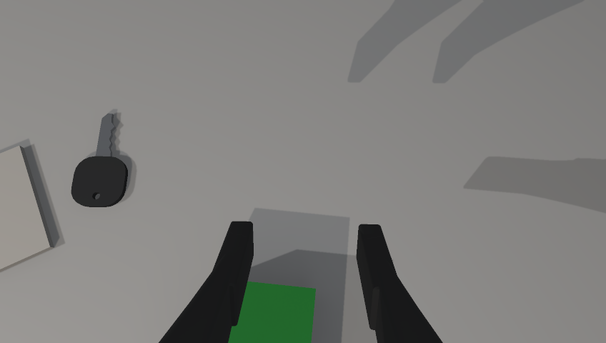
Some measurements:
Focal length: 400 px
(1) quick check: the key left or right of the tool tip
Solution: left
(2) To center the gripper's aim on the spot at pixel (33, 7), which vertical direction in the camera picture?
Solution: up
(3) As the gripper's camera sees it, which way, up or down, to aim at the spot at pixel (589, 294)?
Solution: down
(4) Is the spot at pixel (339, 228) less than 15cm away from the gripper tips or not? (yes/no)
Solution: yes
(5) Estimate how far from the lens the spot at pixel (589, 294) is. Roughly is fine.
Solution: 21cm
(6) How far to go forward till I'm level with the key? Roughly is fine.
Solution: 8cm
